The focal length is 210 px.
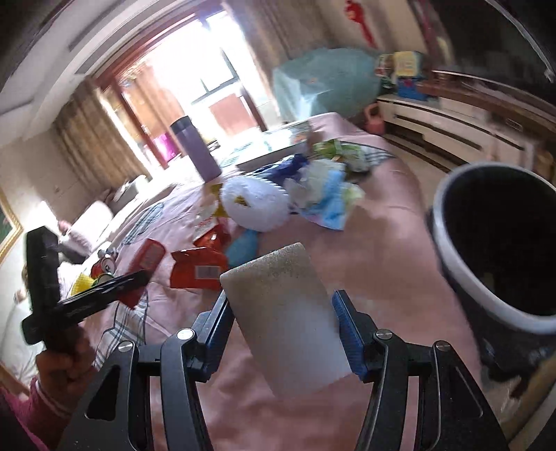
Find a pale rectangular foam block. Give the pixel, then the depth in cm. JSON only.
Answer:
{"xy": [285, 312], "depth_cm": 9.8}

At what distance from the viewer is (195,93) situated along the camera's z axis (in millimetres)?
2806

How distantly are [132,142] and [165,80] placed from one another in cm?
160.0

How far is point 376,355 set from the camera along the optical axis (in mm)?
65

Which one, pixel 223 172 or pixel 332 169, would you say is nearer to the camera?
pixel 332 169

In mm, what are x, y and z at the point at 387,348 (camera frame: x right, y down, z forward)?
(38, 40, 63)

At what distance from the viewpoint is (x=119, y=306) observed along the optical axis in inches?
11.86

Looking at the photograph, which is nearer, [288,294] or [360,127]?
[288,294]

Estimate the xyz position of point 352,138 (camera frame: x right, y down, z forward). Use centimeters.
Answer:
(13.8, -19.6, 37.0)

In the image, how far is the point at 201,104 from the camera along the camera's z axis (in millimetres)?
2973

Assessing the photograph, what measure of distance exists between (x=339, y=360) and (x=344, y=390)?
47mm

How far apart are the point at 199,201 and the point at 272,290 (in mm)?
423

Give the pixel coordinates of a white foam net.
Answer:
[255,205]

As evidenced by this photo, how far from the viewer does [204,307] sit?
0.22 meters

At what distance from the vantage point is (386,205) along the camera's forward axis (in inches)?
8.13

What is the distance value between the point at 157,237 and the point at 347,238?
0.42 m

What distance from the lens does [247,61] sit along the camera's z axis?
68.85 inches

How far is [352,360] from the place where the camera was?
7.3 centimetres
